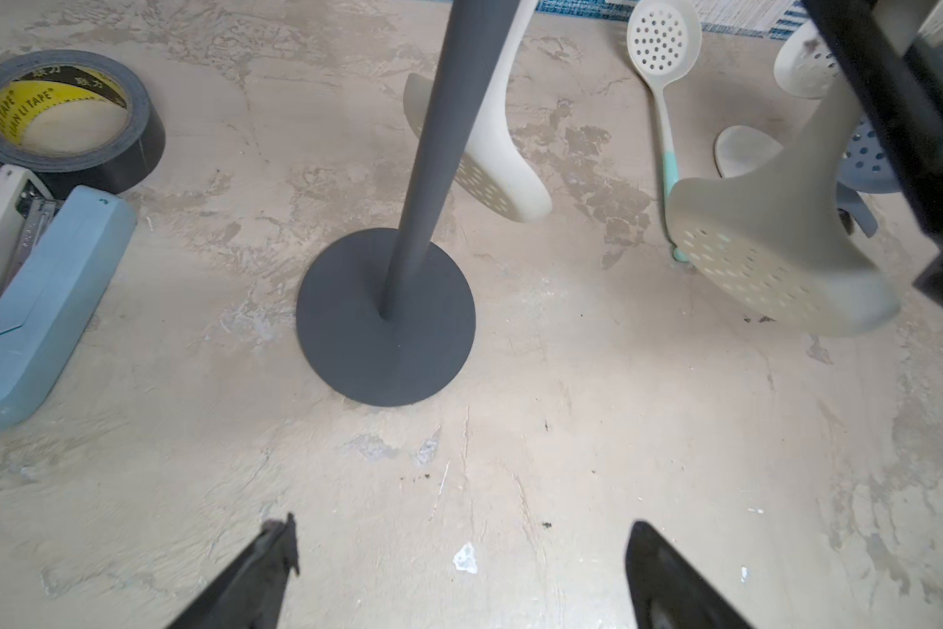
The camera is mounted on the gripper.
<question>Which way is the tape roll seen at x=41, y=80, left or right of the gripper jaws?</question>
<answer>Left.</answer>
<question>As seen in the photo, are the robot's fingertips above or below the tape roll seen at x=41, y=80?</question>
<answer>Below.</answer>
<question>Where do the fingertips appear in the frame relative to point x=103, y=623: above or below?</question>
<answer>Above.</answer>
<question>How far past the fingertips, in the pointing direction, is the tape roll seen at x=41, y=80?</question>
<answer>0.274 meters.</answer>
